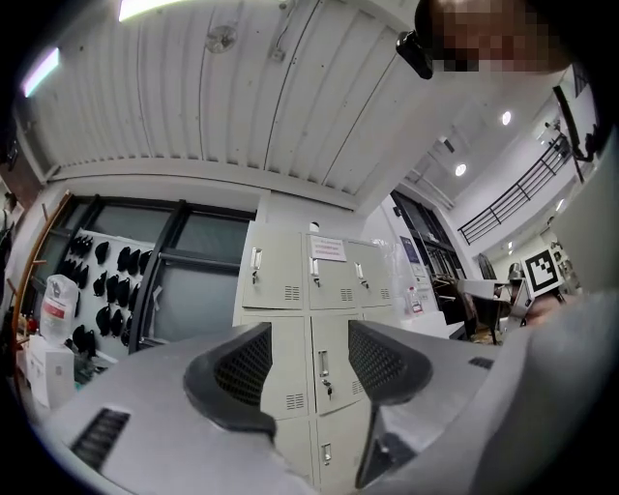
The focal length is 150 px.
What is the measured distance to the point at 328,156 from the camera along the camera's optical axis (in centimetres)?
144.5

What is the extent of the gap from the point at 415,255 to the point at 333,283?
6.454ft

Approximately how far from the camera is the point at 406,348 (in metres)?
0.060

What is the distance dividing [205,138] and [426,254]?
417.1cm

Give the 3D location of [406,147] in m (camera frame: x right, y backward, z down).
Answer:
(0.942, -1.110, -0.985)

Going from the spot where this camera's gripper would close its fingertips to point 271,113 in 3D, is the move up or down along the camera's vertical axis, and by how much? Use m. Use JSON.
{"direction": "up", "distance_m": 1.273}

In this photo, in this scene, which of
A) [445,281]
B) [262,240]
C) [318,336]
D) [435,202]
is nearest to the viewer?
[318,336]

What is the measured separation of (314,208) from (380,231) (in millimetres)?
1015

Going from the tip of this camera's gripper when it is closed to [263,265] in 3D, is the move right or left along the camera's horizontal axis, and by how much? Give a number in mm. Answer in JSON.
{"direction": "left", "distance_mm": 223}

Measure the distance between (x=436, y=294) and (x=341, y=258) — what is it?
196.4 centimetres

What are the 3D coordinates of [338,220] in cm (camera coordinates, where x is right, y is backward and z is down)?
(33.5, -173.7, -32.7)

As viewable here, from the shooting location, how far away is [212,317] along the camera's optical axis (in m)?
1.051

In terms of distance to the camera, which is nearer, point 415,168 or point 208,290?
point 208,290

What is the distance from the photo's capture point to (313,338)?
0.564m

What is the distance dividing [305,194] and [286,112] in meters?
0.886

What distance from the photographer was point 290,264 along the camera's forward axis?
70.5cm

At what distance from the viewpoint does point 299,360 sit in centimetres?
49.8

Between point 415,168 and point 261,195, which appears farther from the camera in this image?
point 415,168

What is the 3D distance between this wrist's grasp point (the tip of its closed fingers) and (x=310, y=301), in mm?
574

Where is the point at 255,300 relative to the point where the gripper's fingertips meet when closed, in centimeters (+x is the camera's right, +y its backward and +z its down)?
(-23.3, -45.3, 16.4)

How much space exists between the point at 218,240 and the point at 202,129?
1.204 metres

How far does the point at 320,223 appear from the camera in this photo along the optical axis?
5.256 feet

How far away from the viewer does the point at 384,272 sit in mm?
923

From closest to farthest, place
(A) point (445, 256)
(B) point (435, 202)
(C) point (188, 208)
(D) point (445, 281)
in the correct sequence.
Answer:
(C) point (188, 208) → (D) point (445, 281) → (A) point (445, 256) → (B) point (435, 202)

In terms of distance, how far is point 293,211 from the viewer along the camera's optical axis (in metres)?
1.555

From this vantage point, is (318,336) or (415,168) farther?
(415,168)

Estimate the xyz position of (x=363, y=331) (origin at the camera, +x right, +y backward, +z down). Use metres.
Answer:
(0.038, -0.095, 0.061)
